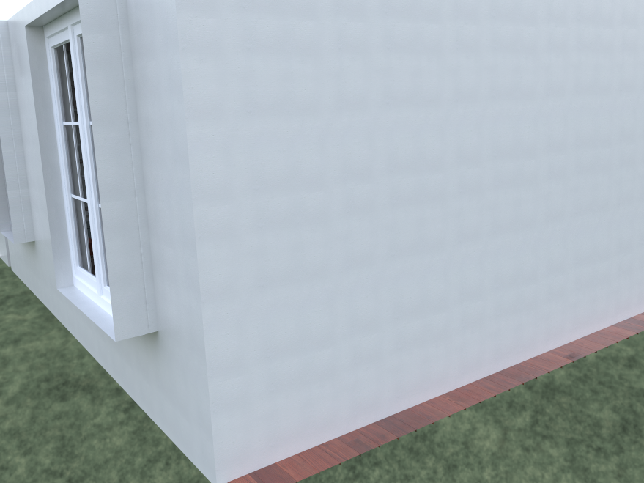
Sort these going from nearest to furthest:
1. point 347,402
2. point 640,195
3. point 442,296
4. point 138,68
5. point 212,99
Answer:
point 212,99, point 138,68, point 347,402, point 442,296, point 640,195

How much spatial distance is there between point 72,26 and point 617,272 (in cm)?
465

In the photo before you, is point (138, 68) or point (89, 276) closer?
point (138, 68)

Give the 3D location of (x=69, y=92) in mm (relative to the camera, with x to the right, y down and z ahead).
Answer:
(-1786, -1053, 4536)

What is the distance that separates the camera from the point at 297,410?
12.5ft

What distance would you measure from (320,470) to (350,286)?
104 centimetres

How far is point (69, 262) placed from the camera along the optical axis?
5088 millimetres

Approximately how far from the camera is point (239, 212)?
11.1ft

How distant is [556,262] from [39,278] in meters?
5.34

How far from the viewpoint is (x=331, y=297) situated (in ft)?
12.5

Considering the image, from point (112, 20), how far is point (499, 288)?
3.10 metres

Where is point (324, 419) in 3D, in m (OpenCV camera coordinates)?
(0.02, 1.06, 3.93)

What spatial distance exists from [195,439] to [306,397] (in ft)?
2.18

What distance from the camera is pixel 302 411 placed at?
382cm

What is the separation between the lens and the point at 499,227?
4578mm

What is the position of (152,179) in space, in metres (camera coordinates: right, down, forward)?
(-0.97, -0.35, 3.68)

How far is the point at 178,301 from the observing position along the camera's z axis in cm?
363

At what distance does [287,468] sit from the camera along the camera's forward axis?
3703 mm

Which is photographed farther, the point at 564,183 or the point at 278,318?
the point at 564,183

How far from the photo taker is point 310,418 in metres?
3.87

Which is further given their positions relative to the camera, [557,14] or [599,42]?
[599,42]

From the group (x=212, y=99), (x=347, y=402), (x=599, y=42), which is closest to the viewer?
(x=212, y=99)

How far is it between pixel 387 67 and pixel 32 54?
270cm
